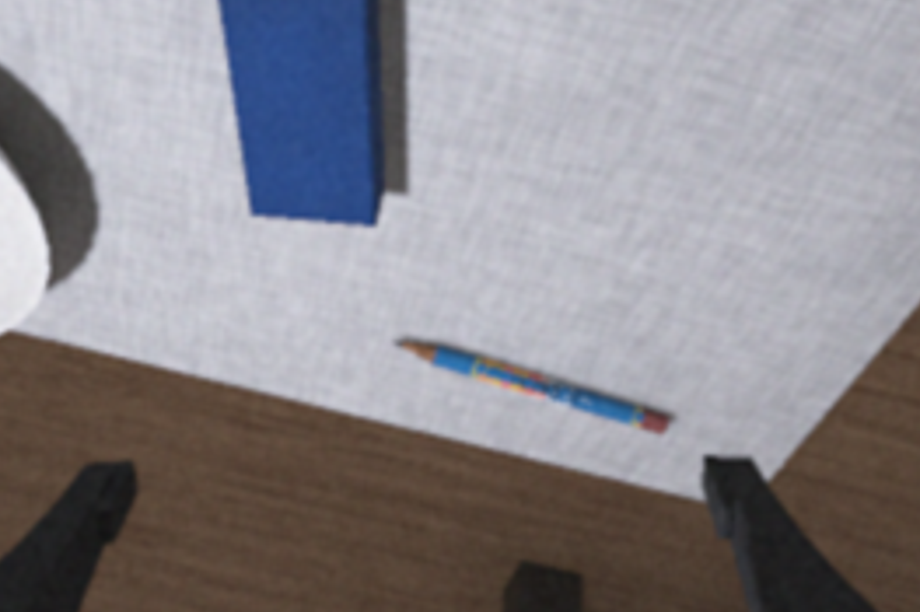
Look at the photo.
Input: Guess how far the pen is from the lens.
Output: around 0.50 meters
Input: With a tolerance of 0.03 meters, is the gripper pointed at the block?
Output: no
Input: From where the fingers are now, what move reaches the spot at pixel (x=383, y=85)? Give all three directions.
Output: left 0.02 meters, up 0.00 meters, forward 0.24 meters
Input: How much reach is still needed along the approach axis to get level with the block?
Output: around 0.21 meters
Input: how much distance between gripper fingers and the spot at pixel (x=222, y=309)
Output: around 0.33 meters
